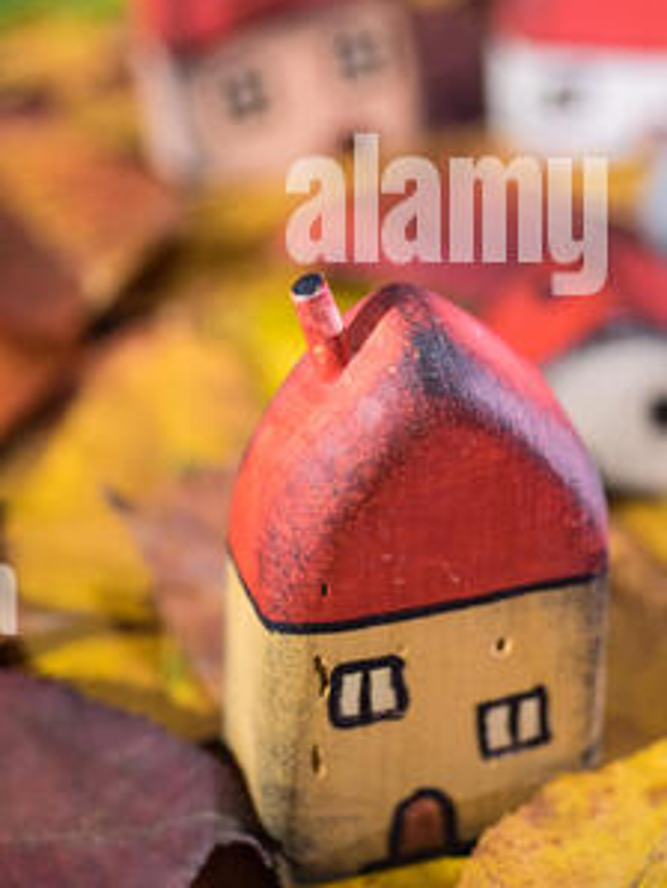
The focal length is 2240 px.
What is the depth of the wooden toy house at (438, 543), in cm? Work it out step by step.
Endpoints: (397, 284), (382, 870)
Physical size ≈ 6.0 cm
Size in the image = sqrt((397 - 382)^2 + (870 - 284)^2) = 586 px
Distance from the camera = focal length * physical size / size in the image = 2240 * 6.0 / 586 = 22.9 cm
